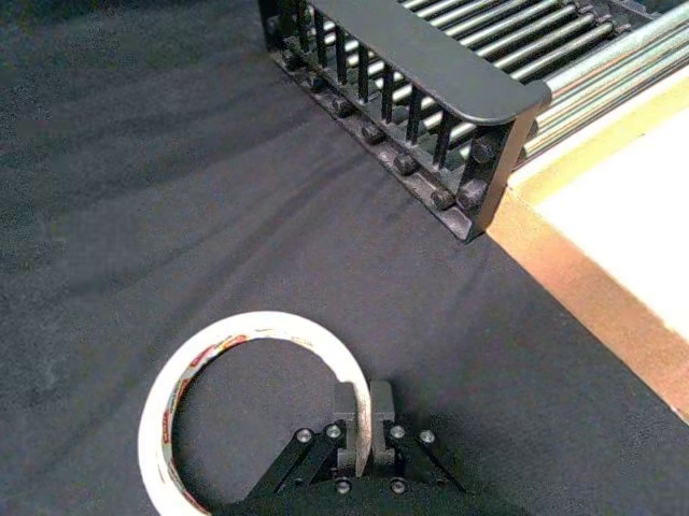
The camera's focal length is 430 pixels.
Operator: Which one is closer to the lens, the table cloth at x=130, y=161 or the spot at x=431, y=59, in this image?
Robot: The spot at x=431, y=59
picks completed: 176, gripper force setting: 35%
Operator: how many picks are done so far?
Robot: 176 picks
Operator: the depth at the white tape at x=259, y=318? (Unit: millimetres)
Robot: About 199 millimetres
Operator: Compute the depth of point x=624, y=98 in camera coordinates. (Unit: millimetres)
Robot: About 215 millimetres
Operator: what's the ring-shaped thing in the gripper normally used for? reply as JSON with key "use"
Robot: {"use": "sticking or sealing things together"}
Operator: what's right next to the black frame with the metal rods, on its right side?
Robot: a tan-edged box or tray with a bright white inside
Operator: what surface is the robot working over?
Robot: dark cloth-like surface
